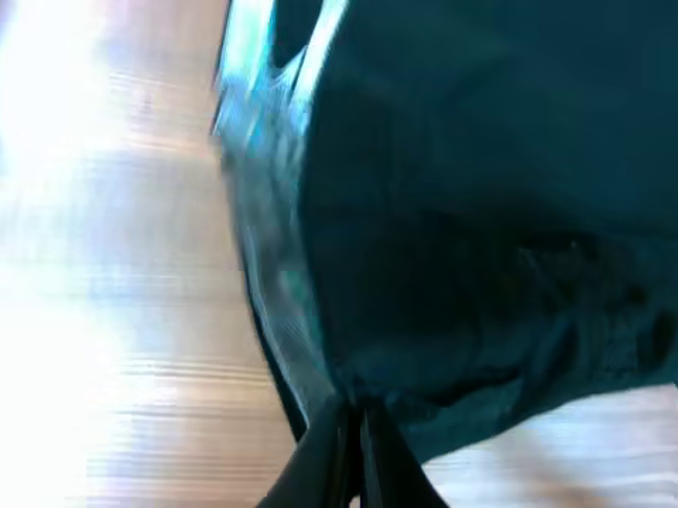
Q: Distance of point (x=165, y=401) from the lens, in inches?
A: 11.3
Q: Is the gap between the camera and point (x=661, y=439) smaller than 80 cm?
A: Yes
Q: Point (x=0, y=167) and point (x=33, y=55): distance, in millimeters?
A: 58
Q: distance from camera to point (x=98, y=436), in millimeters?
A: 285
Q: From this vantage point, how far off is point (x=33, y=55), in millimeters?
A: 228
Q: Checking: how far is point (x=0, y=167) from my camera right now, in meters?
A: 0.237
